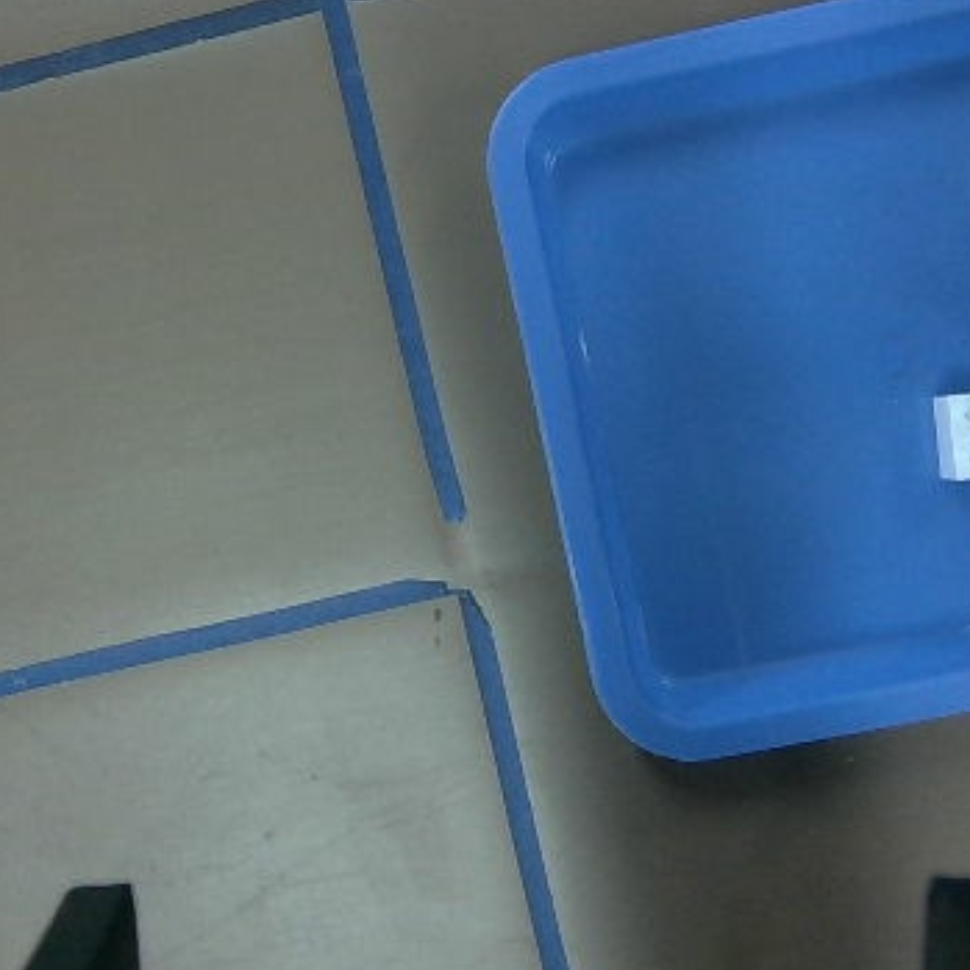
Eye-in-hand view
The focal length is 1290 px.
Input: Relative to the gripper's current aim, how far over and up or down is the tray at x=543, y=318?
Output: Right: 27 millimetres; up: 66 millimetres
